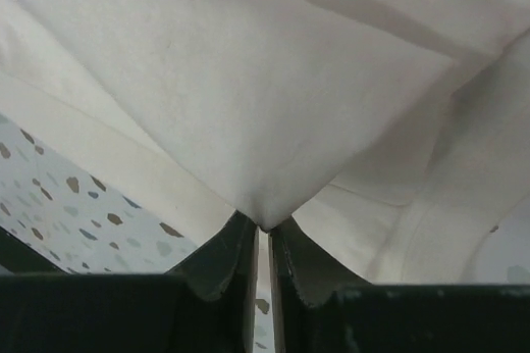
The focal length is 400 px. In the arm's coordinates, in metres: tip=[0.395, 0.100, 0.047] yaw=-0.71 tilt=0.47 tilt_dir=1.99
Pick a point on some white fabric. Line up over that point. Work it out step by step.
White fabric: pixel (268, 52)
Spot straight below the gripper: (297, 152)
Offset right in the image ≈ -0.004 m
Offset up in the image ≈ 0.054 m
Image right, in the arm's axes = (cos(yaw), sin(yaw)) = (cos(-0.71), sin(-0.71)) = (0.758, -0.652)
Image up, in the arm's axes = (-sin(yaw), cos(yaw)) = (0.652, 0.758)
Move = offset right * image right + offset up * image up = -0.004 * (0.758, -0.652) + 0.054 * (0.652, 0.758) = (0.032, 0.044) m
Goal = tip + move = (0.395, 0.100) + (0.032, 0.044) = (0.427, 0.144) m
Length of the move = sqrt(0.032^2 + 0.044^2) = 0.054 m
Lined up before the move (within 0.02 m)? 0.054 >= 0.02, so no
